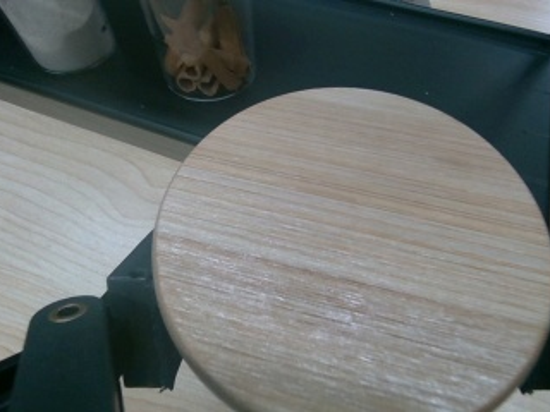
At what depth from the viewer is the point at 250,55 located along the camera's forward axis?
0.798 feet

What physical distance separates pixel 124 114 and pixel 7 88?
0.367 feet

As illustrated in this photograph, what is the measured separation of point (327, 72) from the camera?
0.262 metres

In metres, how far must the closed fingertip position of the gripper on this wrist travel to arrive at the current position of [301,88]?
0.168

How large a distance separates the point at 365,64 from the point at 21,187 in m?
0.238

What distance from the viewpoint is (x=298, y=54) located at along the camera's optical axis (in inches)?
10.77

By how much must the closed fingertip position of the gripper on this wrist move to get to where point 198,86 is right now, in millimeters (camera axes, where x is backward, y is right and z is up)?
(-131, -64, 85)

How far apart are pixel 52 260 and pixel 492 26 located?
0.340 metres

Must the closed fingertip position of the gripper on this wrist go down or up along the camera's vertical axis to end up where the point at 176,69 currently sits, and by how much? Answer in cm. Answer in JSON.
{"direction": "up", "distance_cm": 9.3}

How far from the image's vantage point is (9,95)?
0.274m

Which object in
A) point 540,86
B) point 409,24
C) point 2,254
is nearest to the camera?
point 2,254

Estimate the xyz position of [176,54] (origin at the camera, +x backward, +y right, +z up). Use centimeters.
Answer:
(-22.4, -5.8, 9.0)

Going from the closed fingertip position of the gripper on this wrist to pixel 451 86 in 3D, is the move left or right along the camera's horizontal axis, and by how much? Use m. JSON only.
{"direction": "right", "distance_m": 0.107}

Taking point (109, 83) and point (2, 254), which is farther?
point (109, 83)

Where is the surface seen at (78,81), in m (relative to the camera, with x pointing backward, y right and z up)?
(-0.260, -0.133, 0.085)

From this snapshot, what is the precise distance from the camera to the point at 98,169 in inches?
9.34

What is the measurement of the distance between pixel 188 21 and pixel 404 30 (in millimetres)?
175

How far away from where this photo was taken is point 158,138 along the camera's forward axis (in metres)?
0.250

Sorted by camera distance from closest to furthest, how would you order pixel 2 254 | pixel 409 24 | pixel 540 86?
pixel 2 254 → pixel 540 86 → pixel 409 24

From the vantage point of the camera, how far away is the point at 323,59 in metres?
0.270

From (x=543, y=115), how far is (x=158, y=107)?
25.4 cm

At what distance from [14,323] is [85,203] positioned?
2.80 inches

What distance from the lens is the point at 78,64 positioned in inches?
10.24

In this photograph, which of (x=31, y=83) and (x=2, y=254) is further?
(x=31, y=83)

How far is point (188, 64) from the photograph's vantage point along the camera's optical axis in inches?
9.00

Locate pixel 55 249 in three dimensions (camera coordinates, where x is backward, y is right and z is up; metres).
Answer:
(-0.209, -0.119, -0.024)

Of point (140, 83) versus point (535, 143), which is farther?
point (140, 83)
